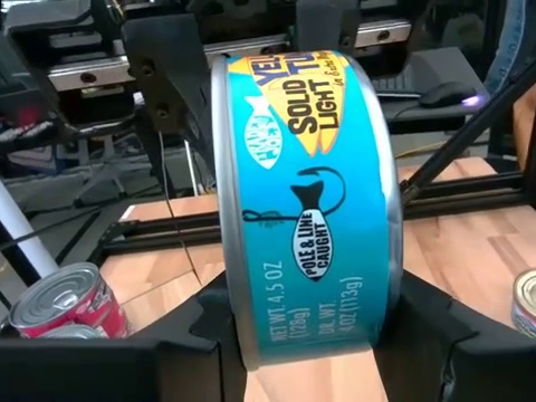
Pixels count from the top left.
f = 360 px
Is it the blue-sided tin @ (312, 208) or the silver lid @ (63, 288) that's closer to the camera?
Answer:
The blue-sided tin.
